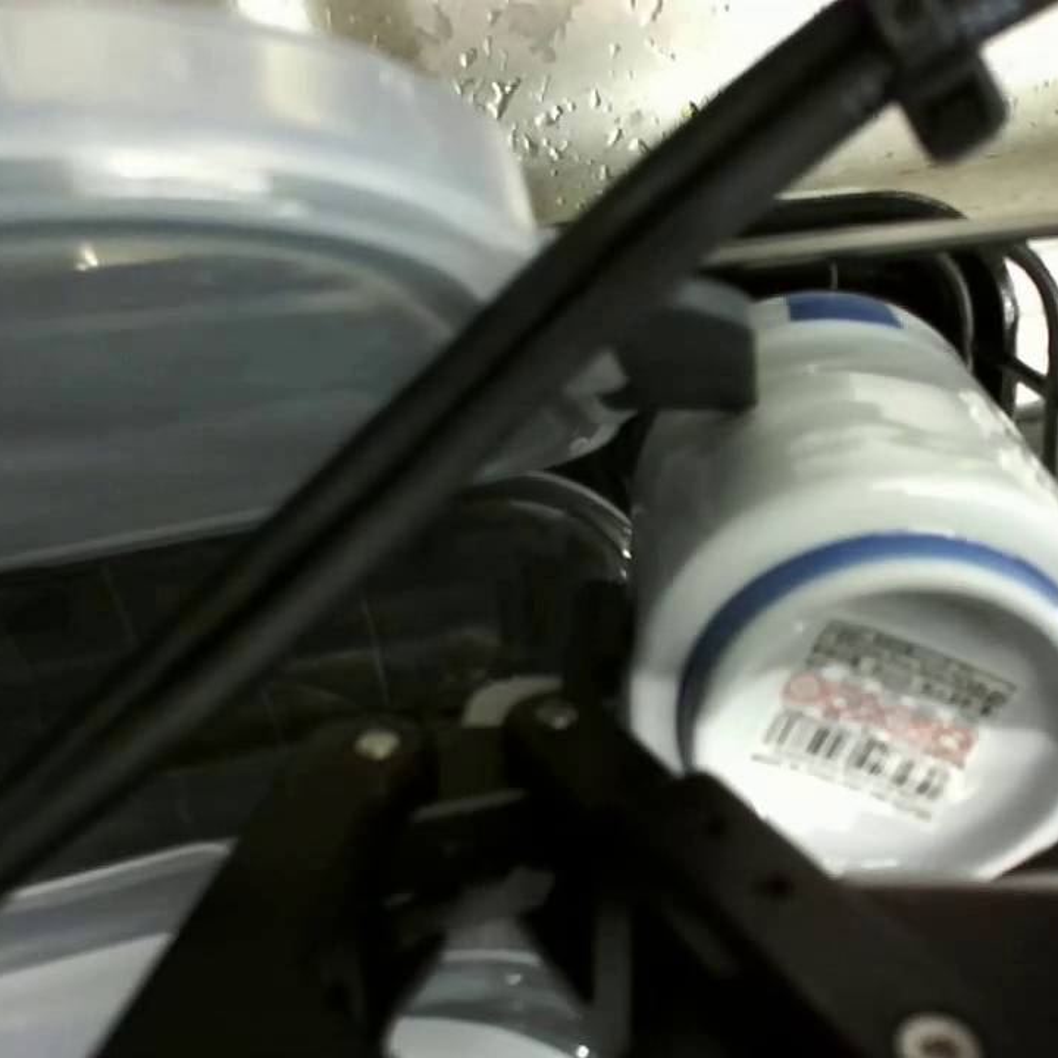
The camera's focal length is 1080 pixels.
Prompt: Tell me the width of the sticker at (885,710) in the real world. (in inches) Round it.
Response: about 1 inch

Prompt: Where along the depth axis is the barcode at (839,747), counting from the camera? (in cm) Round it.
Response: about 15 centimetres

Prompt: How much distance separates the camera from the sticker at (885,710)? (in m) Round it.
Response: about 0.14 metres

